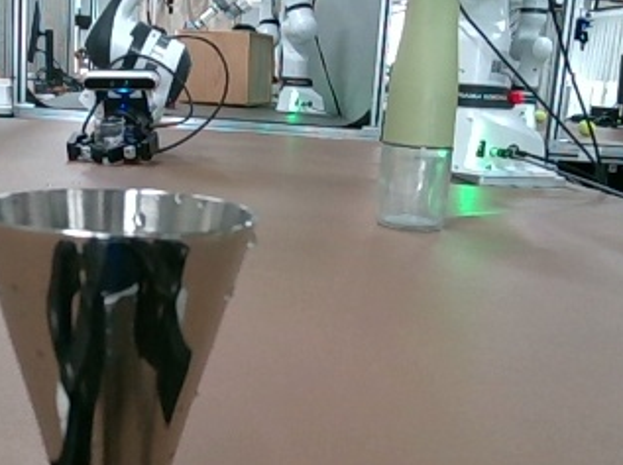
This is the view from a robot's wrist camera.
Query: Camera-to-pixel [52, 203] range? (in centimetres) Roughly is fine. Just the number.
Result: 14
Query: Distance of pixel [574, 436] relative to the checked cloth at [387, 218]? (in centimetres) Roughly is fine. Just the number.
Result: not in the image
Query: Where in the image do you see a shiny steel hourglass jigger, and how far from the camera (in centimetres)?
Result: [114, 395], 12 centimeters
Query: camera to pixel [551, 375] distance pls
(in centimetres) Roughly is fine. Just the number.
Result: 40
